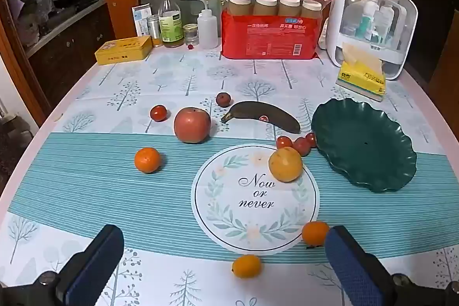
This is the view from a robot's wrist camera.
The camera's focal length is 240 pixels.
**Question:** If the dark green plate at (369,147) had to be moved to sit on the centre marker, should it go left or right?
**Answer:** left

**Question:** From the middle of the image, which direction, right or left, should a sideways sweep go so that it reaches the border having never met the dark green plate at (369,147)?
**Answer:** left

